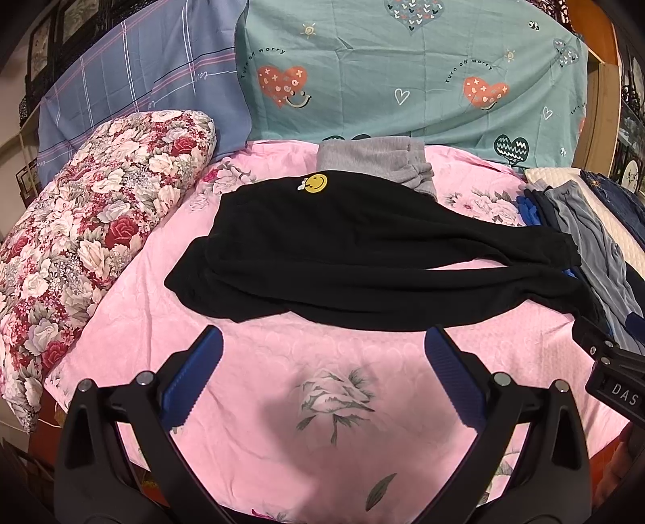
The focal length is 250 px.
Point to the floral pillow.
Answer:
[93,226]

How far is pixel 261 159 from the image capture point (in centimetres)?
61.3

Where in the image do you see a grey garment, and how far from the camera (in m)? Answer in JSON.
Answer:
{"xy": [375, 161], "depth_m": 0.457}

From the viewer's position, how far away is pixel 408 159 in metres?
0.435

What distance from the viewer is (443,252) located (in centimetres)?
36.1

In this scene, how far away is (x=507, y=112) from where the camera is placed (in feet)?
1.651

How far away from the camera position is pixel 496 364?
218 mm

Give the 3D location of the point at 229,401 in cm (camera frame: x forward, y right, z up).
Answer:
(20.4, -9.2, -14.4)

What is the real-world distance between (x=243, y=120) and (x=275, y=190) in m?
0.338

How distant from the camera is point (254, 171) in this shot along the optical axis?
58.0cm

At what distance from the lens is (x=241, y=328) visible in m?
0.283

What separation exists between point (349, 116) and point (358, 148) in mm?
231

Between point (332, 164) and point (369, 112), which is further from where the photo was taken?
point (369, 112)

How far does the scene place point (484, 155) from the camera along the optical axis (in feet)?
1.993

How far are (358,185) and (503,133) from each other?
24.32 inches

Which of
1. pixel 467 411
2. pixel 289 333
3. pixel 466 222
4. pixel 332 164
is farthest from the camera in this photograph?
pixel 332 164

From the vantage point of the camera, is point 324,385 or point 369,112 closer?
point 324,385

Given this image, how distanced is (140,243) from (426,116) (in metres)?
0.760

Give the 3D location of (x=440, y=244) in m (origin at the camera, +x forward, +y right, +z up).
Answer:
(0.367, 0.189, 0.019)
